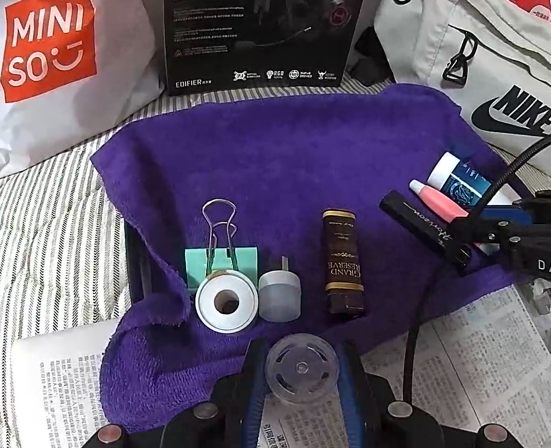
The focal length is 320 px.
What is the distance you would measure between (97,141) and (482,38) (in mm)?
422

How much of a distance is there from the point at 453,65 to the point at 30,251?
436 millimetres

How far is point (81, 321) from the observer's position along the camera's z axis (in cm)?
16.7

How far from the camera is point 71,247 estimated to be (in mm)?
200

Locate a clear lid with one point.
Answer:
(302, 368)

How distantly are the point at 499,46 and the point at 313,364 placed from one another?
38.9cm

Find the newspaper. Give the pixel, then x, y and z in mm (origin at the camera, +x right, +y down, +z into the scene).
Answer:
[488,375], at (139, 95, 157)

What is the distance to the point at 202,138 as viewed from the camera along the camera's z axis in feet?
0.819

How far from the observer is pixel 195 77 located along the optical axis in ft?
1.044

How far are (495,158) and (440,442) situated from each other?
0.300m

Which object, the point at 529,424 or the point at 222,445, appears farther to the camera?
the point at 529,424

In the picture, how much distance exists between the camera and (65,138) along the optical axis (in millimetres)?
249

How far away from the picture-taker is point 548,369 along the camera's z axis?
157mm

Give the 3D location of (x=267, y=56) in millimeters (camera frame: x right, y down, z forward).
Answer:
(-11, -187, 321)

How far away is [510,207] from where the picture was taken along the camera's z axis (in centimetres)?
18.8

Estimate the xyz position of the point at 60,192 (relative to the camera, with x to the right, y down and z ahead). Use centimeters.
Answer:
(-18.8, -3.4, 23.3)

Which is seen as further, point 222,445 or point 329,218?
point 329,218

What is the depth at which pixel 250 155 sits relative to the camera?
0.852 feet

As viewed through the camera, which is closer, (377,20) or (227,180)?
(227,180)
